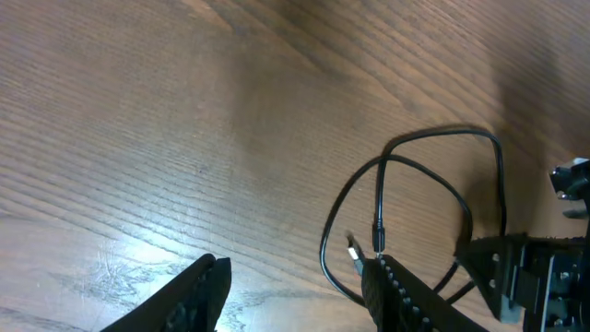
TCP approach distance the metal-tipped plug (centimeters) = 14.1
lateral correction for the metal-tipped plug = right
